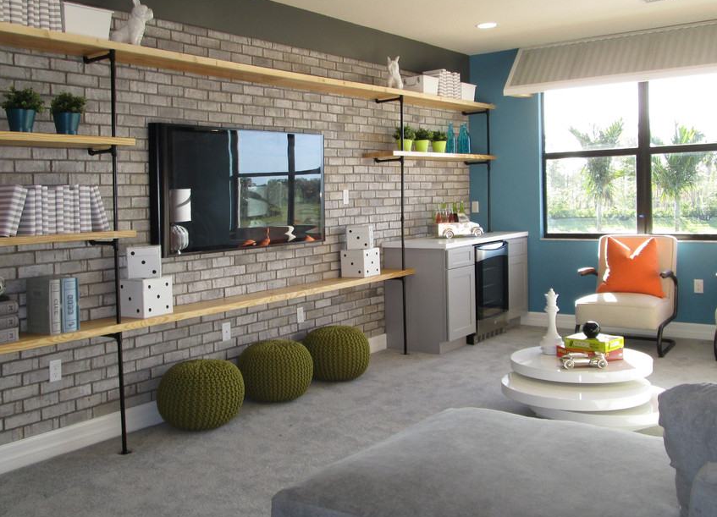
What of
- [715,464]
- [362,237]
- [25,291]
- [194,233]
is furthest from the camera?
[362,237]

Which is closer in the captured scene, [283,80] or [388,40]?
[283,80]

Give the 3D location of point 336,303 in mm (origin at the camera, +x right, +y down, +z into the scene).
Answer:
(-165, 335, 5192)

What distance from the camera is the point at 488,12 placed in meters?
4.97

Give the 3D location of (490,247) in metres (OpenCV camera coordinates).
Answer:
(1.11, -0.09, 5.84)

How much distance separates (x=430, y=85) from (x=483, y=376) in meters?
2.40

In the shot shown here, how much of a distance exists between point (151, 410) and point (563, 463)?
2.65 metres

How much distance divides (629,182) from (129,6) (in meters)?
4.38

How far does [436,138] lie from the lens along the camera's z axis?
18.8 ft

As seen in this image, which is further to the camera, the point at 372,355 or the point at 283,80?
the point at 372,355

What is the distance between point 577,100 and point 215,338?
400 centimetres

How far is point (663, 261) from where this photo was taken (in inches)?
219

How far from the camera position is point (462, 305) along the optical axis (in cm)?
547

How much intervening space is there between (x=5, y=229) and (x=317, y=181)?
229cm

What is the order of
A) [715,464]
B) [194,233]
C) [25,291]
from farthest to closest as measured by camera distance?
1. [194,233]
2. [25,291]
3. [715,464]

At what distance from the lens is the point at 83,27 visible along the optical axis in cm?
325

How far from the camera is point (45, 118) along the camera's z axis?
3342 mm

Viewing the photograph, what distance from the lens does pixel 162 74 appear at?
3.84 metres

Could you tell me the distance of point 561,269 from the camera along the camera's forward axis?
6370 mm

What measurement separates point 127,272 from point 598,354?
8.21ft

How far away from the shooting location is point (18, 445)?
329 cm

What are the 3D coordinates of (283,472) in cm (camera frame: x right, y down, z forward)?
(-34, 97, 317)
